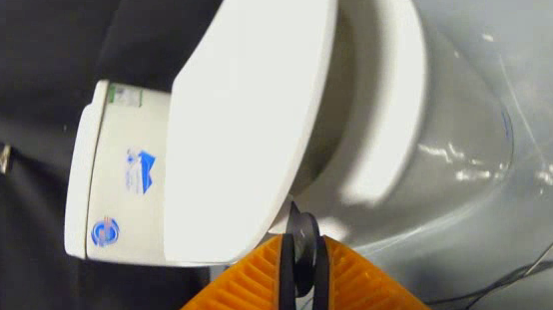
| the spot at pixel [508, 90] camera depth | 34.9 centimetres |
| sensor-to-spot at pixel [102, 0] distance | 57.7 centimetres |
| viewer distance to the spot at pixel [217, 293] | 10.0 centimetres |
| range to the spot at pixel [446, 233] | 39.7 centimetres |
